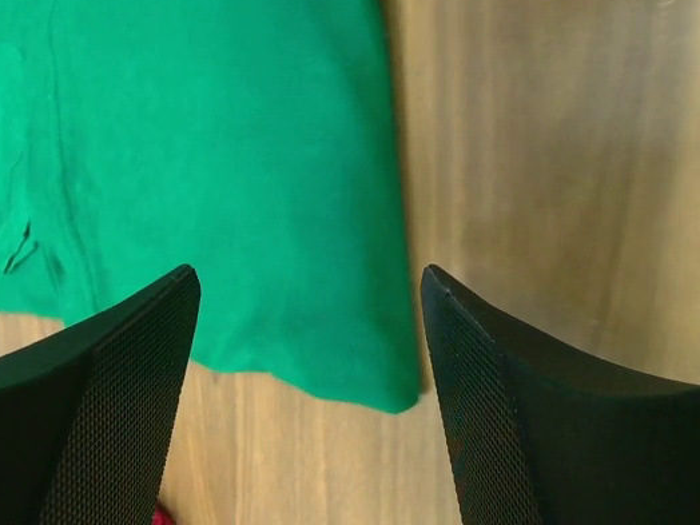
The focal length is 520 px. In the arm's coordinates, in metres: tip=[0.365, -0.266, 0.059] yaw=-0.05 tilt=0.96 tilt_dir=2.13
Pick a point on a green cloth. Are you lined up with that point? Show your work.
Green cloth: at (155, 60)
Spot straight below the gripper: (372, 256)
Error right in the picture ~ -0.106 m
Error up in the picture ~ 0.073 m
Picture right, in the arm's axes = (cos(yaw), sin(yaw)) = (cos(-0.05), sin(-0.05)) = (0.999, -0.050)
Picture up, in the arm's axes = (-sin(yaw), cos(yaw)) = (0.050, 0.999)
Move = error right * picture right + error up * picture up = -0.106 * (0.999, -0.050) + 0.073 * (0.050, 0.999) = (-0.102, 0.078) m
Goal = tip + move = (0.365, -0.266) + (-0.102, 0.078) = (0.263, -0.188) m
Distance to move = sqrt((-0.102)**2 + 0.078**2) = 0.128 m
Lined up (within 0.02 m)? 0.128 >= 0.02, so no
